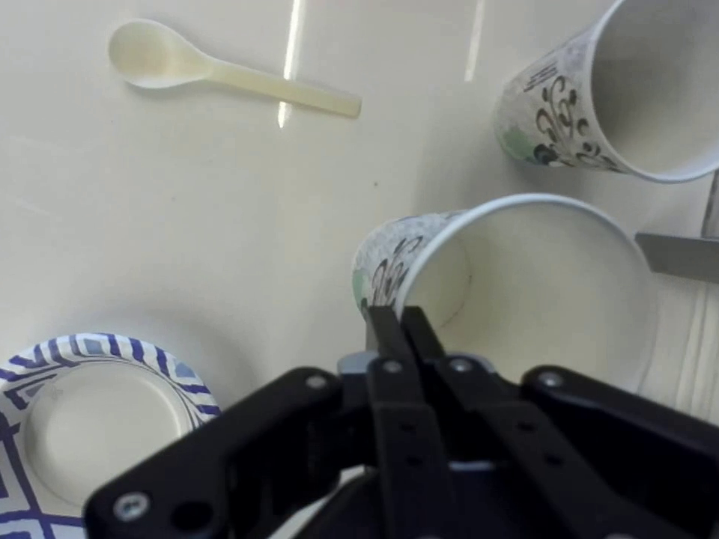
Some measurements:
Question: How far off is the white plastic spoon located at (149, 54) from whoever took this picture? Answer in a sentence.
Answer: The camera is 31.2 cm from the white plastic spoon located at (149, 54).

